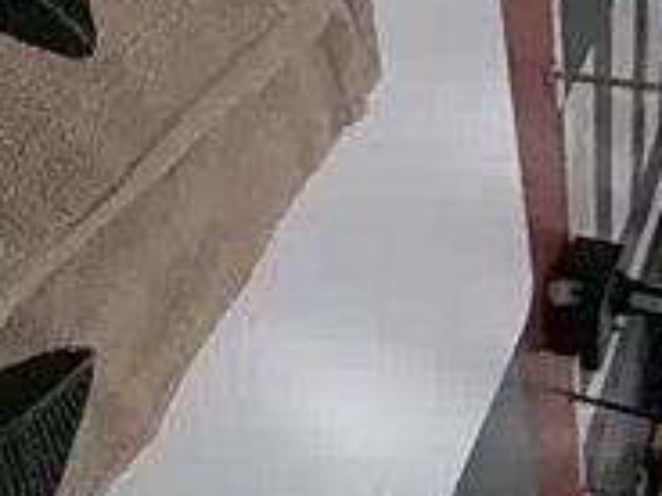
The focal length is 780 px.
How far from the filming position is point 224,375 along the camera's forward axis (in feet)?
1.259

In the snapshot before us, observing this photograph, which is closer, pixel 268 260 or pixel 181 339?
pixel 181 339

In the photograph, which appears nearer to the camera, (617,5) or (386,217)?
(386,217)

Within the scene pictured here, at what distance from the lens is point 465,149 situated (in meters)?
0.581

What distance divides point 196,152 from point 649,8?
548.9 centimetres

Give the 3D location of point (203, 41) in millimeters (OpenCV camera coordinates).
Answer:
(-44, -72, 269)

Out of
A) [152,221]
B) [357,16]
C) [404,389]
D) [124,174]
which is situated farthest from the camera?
[404,389]

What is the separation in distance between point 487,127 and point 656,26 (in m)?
5.522

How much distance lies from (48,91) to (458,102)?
368 millimetres

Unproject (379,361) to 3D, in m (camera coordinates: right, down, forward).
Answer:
(0.034, 0.077, 0.535)

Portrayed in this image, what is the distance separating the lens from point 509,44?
301.1 cm

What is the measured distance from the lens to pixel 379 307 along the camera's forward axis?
51.7 centimetres

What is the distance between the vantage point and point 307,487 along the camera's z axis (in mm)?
480

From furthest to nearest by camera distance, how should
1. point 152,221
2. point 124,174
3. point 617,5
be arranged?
point 617,5 > point 152,221 > point 124,174

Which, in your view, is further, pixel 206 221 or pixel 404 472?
pixel 404 472

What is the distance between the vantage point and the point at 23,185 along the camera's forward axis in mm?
232

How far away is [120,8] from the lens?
0.824ft

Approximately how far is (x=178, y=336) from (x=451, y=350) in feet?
1.213

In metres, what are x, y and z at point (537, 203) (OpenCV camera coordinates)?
(1.019, -0.222, 3.762)

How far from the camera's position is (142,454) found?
1.133ft

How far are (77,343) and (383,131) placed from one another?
0.245 m

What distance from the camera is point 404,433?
599 mm

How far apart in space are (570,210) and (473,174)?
3900mm
